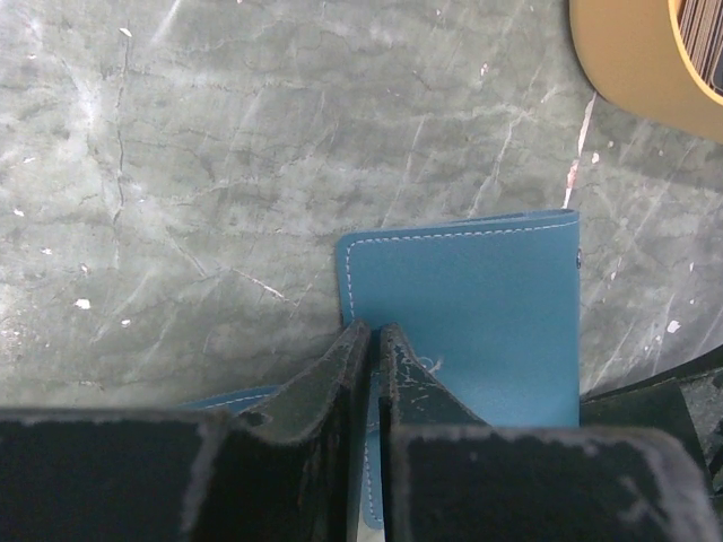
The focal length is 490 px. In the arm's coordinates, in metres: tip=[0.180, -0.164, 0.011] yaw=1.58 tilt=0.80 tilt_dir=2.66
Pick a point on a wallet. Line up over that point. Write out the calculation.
Wallet: at (471, 281)
Spot straight below the gripper: (361, 321)
Error right in the image ≈ 0.027 m
Error up in the image ≈ 0.016 m
Image right, in the arm's axes = (cos(yaw), sin(yaw)) = (cos(1.58), sin(1.58)) = (-0.009, 1.000)
Image up, in the arm's axes = (-sin(yaw), cos(yaw)) = (-1.000, -0.009)
Move = error right × image right + error up × image up = 0.027 × (-0.009, 1.000) + 0.016 × (-1.000, -0.009) = (-0.016, 0.027) m
New position = tip + move = (0.180, -0.164) + (-0.016, 0.027) = (0.164, -0.137) m
Distance to move = √((-0.016)² + 0.027²) = 0.031 m
Lined up before moving (within 0.02 m)? 0.031 ≥ 0.02, so no
